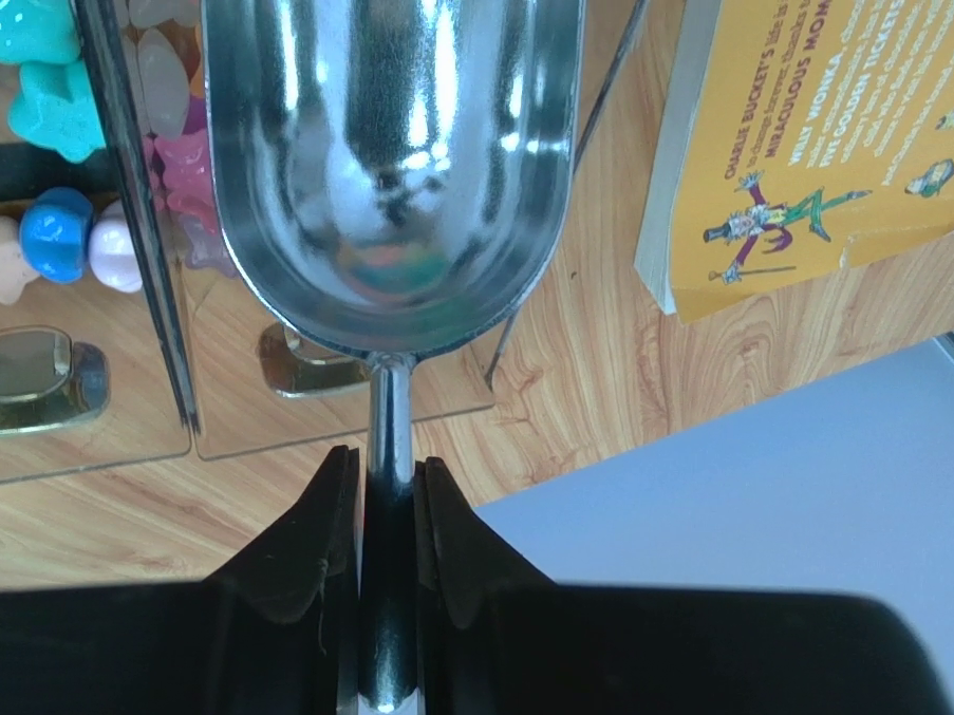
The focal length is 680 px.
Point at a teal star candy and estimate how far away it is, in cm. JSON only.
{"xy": [53, 112], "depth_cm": 14.0}
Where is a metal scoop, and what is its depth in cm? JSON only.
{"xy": [391, 104], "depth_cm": 11.8}
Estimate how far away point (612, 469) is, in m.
0.476
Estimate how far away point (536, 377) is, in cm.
32.4
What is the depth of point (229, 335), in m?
0.241
